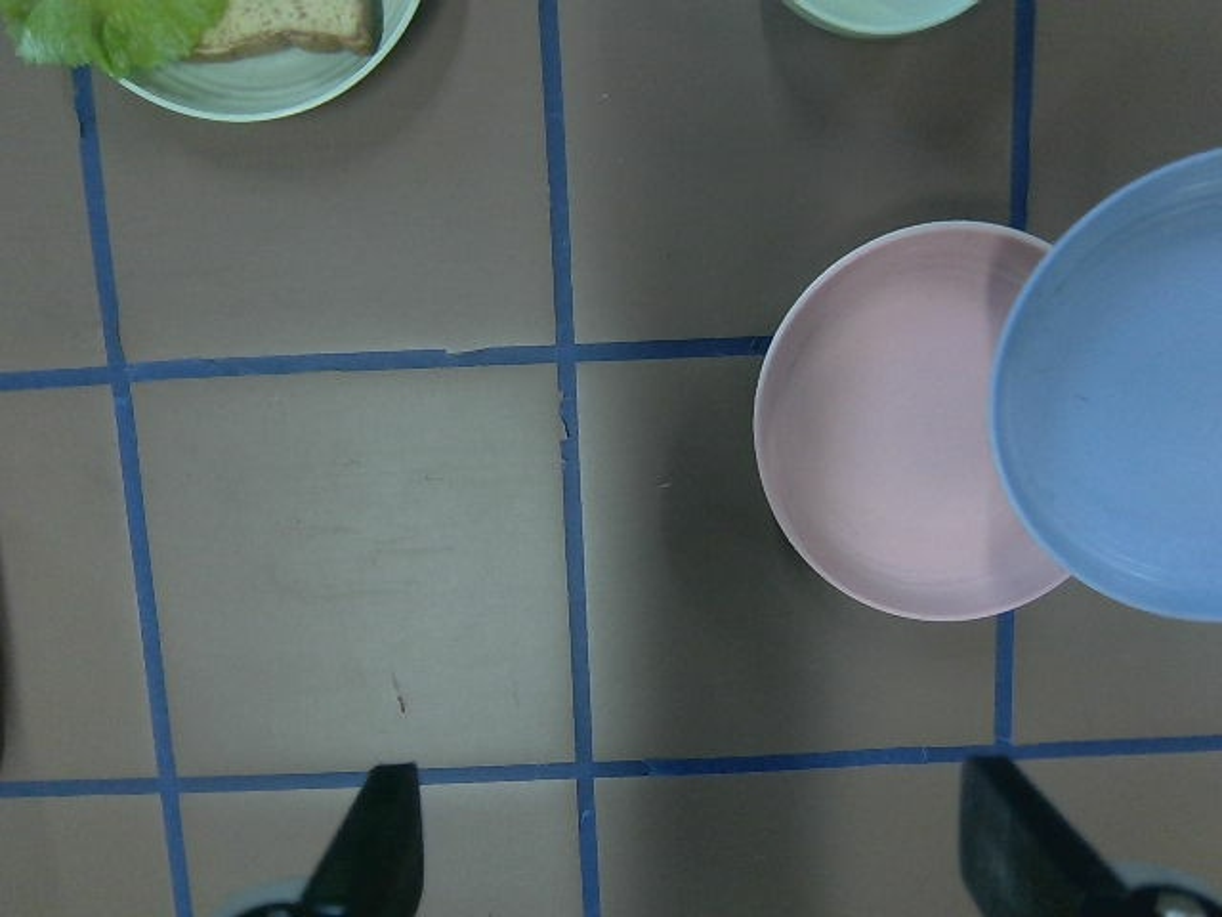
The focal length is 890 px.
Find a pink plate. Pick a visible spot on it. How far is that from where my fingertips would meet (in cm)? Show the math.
Where the fingertips would meet: at (684, 779), depth: about 16.0 cm
Pink plate: at (884, 491), depth: about 47.4 cm
Forward = object depth - fingertip depth = 47.4 - 16.0 = 31.4 cm
Right of the fingertips: about 13.1 cm
Down from the fingertips: about -4.2 cm
Distance = sqrt(forward^2 + right^2 + down^2) = sqrt(31.4^2 + 13.1^2 + (-4.2)^2) = 34.3 cm
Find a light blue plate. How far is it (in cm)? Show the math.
Pixel: (1110, 354)
Opposite edges: (1106, 201), (1106, 593)
Apparent size = 593 - 201 = 392 px
Actual size: about 17.3 cm
Distance = focal length * actual size / apparent size = 890 * 17.3 / 392 = 39.3 cm
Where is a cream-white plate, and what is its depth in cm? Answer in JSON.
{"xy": [281, 85], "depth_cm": 44.0}
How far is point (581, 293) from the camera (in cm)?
46.7
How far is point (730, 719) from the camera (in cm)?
50.2
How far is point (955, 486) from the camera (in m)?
0.473
